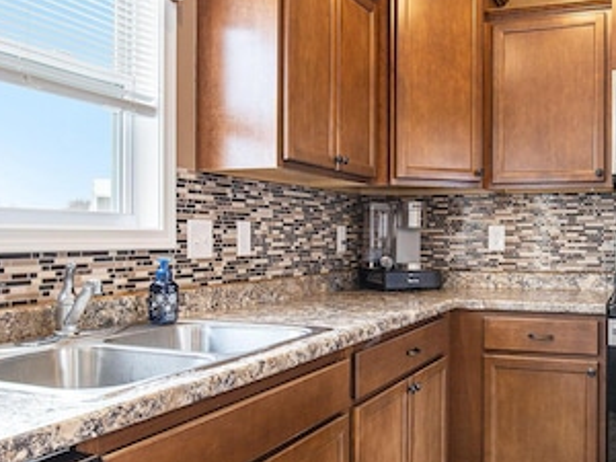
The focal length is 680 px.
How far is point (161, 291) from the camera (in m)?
1.888
